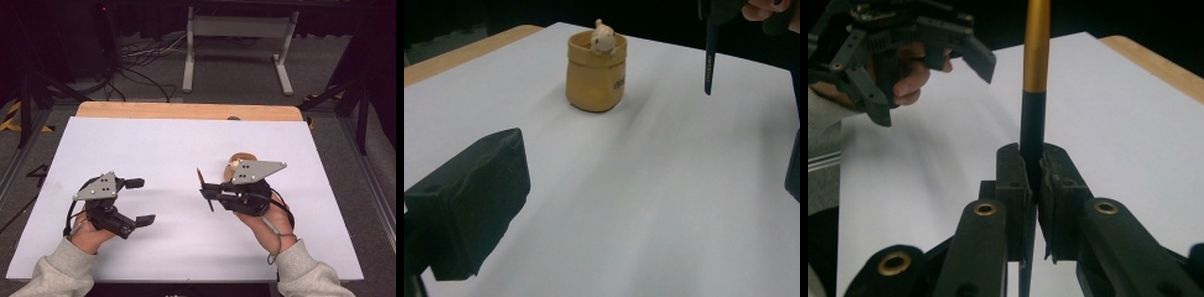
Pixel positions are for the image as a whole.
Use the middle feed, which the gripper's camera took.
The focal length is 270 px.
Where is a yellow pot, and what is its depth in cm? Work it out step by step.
Pixel: (596, 74)
Edge pixels: (594, 112), (598, 20)
Apparent size = √((598 - 594)² + (112 - 20)²) = 92 px
Physical size ≈ 10.4 cm
Depth = focal length × physical size / apparent size = 270 × 10.4 / 92 = 30.5 cm
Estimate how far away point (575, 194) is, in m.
0.24
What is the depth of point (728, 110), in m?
0.38
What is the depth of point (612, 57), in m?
0.31
